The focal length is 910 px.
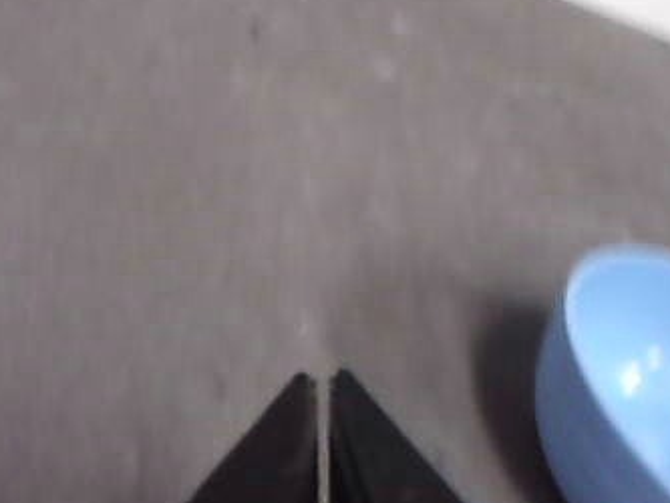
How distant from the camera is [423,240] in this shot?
382 mm

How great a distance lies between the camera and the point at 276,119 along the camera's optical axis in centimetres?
40.2

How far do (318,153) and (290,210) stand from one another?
49mm

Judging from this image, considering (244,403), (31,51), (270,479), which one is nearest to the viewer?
(270,479)

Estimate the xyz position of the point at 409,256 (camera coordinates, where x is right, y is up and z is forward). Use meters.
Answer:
(0.030, -0.002, 0.369)

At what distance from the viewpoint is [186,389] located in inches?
10.61

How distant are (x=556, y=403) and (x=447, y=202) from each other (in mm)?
153

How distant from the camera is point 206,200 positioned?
33.9 centimetres

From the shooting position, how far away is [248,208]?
347 millimetres

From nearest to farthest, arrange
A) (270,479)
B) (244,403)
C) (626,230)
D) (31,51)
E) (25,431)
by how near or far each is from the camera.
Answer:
(270,479) → (25,431) → (244,403) → (31,51) → (626,230)

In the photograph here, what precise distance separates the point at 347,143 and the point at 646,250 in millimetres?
166

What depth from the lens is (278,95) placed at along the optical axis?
0.420 metres

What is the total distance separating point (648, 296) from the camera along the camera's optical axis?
1.097ft

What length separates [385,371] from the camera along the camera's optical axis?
31.3 centimetres

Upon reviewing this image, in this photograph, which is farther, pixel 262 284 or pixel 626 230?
pixel 626 230

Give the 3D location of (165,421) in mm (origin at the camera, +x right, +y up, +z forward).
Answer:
(-47, -47, 259)

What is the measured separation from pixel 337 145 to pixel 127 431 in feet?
0.632

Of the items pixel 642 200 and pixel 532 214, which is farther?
pixel 642 200

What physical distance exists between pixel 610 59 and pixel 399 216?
34.7 centimetres

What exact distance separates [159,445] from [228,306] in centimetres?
6.2

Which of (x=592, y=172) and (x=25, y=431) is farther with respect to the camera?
(x=592, y=172)

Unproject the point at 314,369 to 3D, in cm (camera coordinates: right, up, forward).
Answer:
(-0.7, -3.8, 29.9)

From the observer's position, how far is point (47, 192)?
12.00 inches
